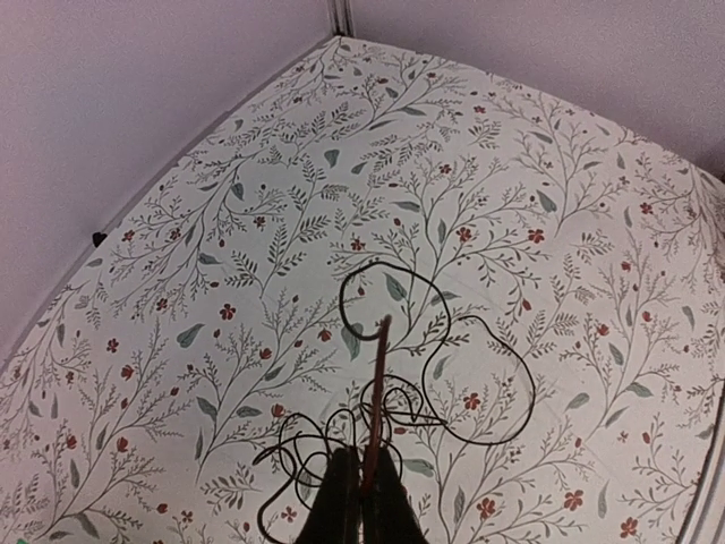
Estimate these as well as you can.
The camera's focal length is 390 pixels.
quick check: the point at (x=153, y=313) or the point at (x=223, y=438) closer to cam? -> the point at (x=223, y=438)
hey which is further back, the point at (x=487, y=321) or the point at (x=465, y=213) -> the point at (x=465, y=213)
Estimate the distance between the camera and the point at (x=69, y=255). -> 423mm
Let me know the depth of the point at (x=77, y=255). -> 432mm
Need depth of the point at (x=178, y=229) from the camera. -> 419mm
